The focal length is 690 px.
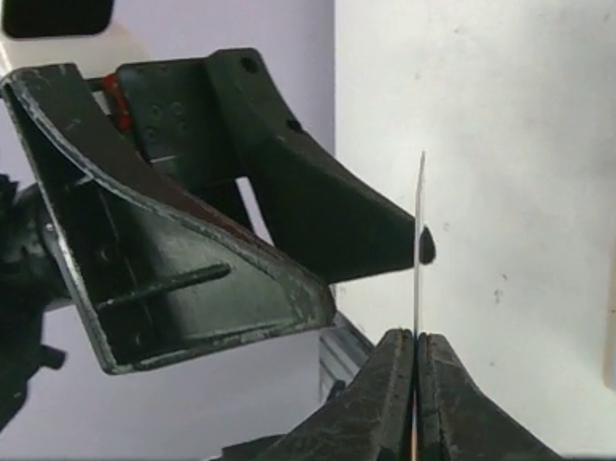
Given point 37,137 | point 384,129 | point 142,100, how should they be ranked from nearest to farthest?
point 37,137 → point 142,100 → point 384,129

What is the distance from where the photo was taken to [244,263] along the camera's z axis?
211 mm

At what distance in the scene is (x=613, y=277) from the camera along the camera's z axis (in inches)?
11.75

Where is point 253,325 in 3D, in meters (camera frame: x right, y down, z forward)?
(-0.015, 0.029, 0.214)

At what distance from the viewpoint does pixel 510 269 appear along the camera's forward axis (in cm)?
39.3

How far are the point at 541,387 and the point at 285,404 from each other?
51.9 centimetres

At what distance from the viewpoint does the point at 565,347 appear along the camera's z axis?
0.34 metres

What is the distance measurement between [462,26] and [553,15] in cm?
10.7

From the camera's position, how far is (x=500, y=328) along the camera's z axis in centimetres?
40.8

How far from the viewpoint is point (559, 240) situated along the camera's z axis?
1.119 feet

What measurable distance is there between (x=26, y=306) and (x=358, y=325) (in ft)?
1.35

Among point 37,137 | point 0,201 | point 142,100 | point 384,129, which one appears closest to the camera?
point 37,137

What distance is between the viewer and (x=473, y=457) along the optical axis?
7.5 centimetres

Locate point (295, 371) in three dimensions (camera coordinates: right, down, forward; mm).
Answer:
(-12, 170, 840)

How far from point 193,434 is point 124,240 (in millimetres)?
630

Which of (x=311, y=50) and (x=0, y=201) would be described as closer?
(x=0, y=201)

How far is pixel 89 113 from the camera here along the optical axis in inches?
9.22

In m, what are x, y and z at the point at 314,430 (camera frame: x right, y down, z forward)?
(0.001, 0.026, 0.089)

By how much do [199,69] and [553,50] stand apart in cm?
17.6

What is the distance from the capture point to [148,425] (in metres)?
0.81

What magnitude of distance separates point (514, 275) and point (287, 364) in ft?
1.60

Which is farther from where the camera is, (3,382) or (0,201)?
(3,382)
